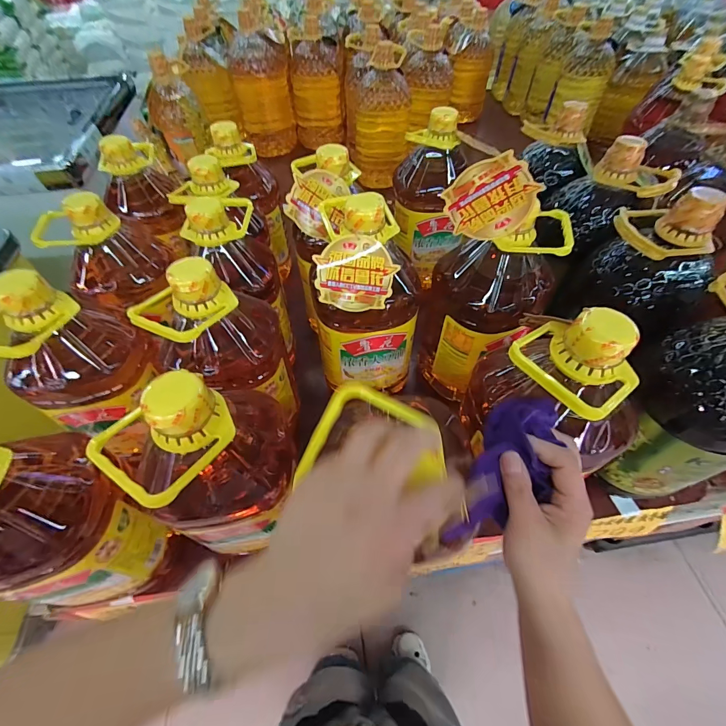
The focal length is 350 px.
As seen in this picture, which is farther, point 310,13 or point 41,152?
point 41,152

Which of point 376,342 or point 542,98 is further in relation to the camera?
point 542,98

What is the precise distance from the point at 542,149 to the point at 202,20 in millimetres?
1247

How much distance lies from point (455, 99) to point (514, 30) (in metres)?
0.36

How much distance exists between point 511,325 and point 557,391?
196 mm

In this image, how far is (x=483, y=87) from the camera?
1.37 meters

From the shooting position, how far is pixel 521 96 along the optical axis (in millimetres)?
1400

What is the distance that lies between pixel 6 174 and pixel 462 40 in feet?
5.42

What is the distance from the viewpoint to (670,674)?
129.4cm

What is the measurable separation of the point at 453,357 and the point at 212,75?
1274 mm

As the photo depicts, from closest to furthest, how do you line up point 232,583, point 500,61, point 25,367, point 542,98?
point 232,583
point 25,367
point 542,98
point 500,61

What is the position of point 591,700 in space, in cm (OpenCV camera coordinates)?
(16.7, 24.7, 25.3)

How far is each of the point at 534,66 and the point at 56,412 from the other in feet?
5.86

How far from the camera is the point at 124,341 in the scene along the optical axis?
440 millimetres

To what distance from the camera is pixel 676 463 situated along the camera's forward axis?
413 millimetres

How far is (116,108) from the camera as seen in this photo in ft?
5.55

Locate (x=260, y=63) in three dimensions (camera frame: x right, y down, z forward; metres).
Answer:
(-0.306, -0.897, 1.037)

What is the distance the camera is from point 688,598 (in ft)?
4.04

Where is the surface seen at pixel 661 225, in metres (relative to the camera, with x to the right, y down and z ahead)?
(0.371, -0.170, 0.429)

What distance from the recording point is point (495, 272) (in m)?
0.44

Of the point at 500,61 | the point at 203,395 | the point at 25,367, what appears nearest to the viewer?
the point at 203,395

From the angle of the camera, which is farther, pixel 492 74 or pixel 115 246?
pixel 492 74

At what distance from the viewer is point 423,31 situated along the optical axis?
3.322 ft
